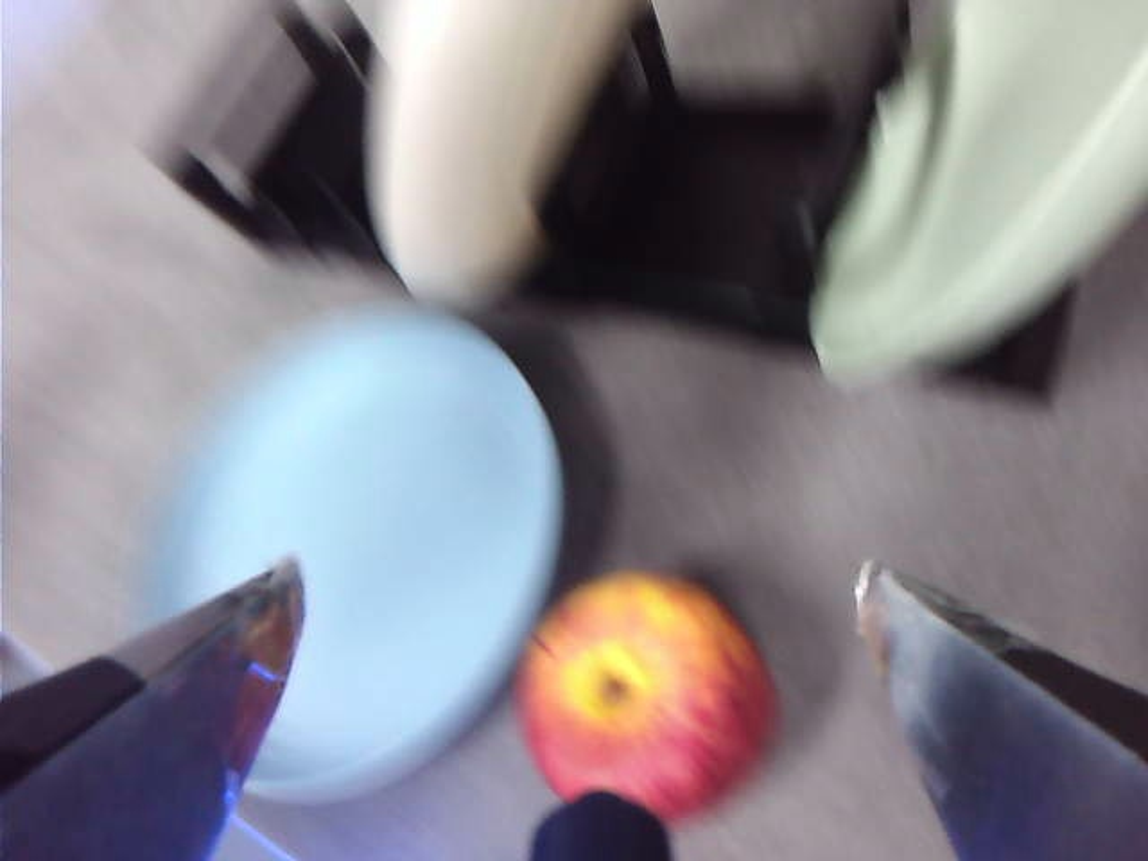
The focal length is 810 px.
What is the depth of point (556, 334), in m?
0.357
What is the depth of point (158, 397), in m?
0.436
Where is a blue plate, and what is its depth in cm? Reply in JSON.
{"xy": [384, 456], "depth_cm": 35.7}
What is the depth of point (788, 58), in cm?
37.0
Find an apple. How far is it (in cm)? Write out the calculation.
Position in the image: (648, 698)
Edges: (552, 612), (728, 788)
Span in the image = sqrt((728 - 552)^2 + (788 - 612)^2) = 249 px
Physical span ≈ 6.8 cm
Depth = focal length * physical span / span in the image = 810 * 6.8 / 249 = 22.1 cm
